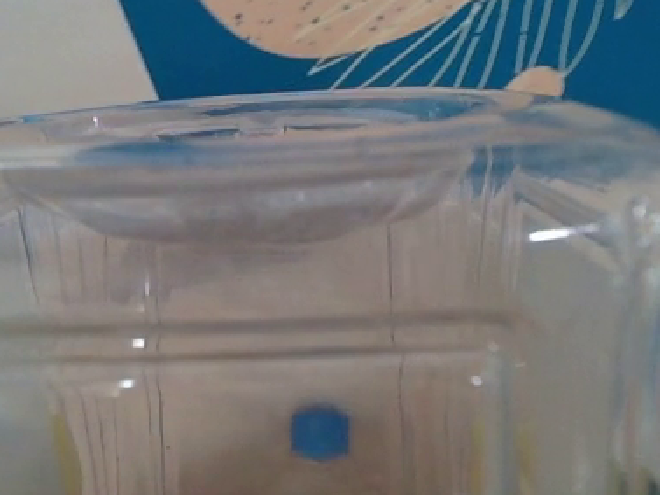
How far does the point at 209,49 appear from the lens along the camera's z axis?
0.311 m

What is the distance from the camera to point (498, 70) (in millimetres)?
361

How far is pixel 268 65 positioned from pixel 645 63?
20.6cm

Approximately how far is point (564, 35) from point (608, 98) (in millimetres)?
60

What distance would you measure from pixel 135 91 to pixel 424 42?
14.2 cm

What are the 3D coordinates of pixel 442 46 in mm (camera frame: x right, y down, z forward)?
(55, -99, 341)

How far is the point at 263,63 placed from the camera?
1.063 feet

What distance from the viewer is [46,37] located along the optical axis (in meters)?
0.286

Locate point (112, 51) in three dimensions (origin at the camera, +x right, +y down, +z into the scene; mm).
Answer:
(-98, -89, 300)

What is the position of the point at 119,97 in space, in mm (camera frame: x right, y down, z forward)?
(-101, -72, 318)

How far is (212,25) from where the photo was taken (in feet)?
0.991

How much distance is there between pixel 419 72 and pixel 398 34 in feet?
0.091

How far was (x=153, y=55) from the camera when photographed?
306 mm

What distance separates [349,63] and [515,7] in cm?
8.3

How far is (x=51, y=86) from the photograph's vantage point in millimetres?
305

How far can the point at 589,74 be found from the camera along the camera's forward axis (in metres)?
0.376

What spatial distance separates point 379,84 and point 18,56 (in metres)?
0.174

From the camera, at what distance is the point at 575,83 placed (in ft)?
1.246
